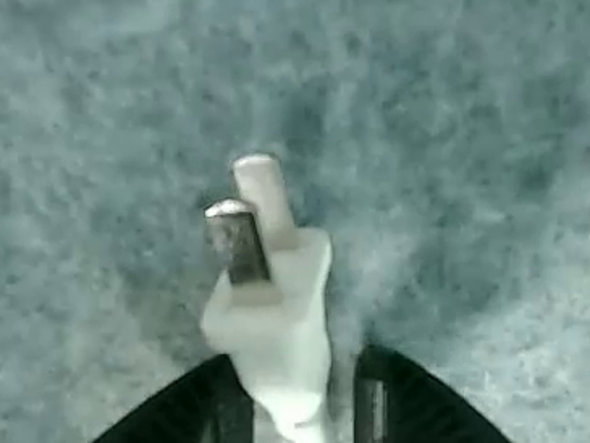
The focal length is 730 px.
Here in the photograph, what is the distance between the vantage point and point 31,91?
11.2 cm

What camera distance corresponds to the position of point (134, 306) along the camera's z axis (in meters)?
0.127

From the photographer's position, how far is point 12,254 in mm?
123

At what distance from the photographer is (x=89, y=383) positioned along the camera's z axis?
13.4 cm

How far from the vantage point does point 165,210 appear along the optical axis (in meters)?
0.120

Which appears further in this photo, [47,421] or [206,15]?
[47,421]

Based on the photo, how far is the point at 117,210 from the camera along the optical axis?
0.393 feet

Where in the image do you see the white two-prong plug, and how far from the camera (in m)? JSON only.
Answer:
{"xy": [270, 311], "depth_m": 0.105}

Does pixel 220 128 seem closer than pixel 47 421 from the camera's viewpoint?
Yes

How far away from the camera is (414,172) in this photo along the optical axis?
4.60 inches

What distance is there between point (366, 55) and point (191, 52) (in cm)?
2.6

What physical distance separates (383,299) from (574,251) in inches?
1.32

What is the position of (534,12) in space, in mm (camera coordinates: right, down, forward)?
(35, -31, 106)

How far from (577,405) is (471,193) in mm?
49

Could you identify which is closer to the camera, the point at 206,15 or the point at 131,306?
the point at 206,15

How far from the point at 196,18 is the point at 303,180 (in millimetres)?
30

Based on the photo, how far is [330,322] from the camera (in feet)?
0.423

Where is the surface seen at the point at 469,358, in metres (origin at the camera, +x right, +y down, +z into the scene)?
(0.032, 0.025, 0.131)
